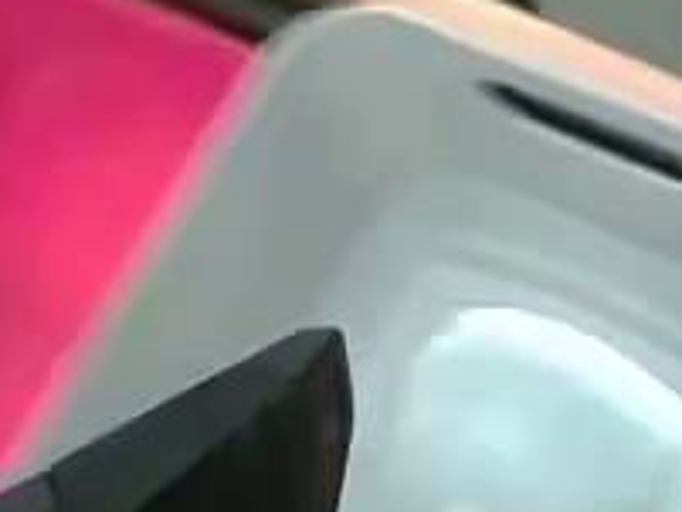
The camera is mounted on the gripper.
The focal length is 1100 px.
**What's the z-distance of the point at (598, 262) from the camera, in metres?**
0.296

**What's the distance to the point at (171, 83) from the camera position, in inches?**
13.5

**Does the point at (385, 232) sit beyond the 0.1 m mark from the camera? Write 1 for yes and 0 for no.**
1

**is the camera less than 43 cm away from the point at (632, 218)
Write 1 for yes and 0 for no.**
1

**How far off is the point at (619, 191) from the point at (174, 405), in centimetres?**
19.5

